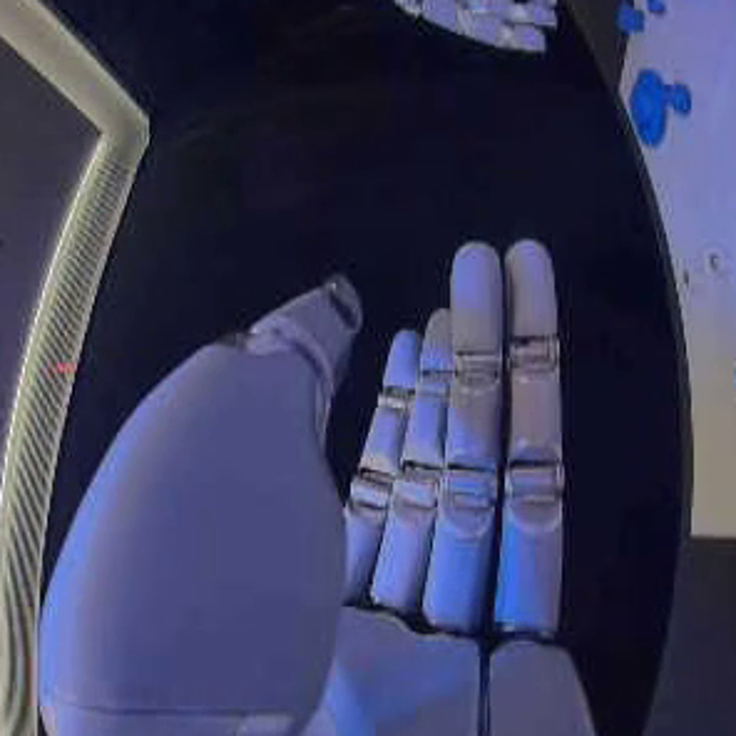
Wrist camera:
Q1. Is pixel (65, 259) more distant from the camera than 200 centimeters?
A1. No

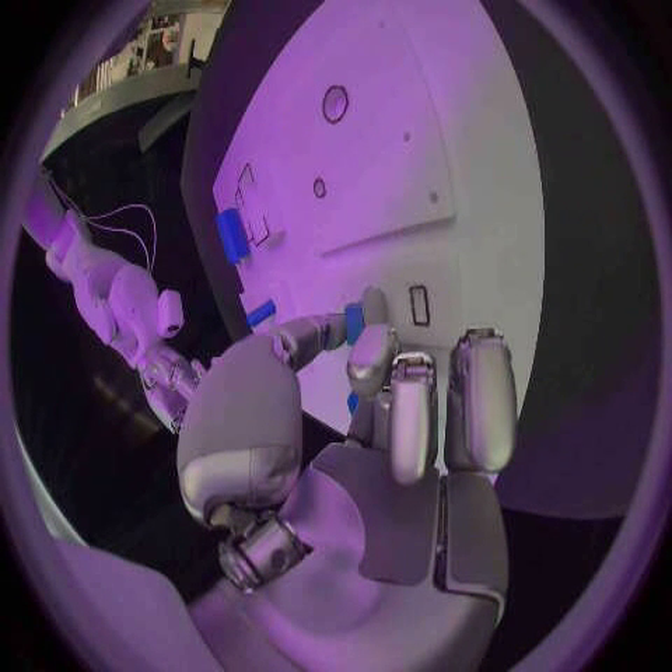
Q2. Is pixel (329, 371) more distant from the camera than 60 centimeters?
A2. No

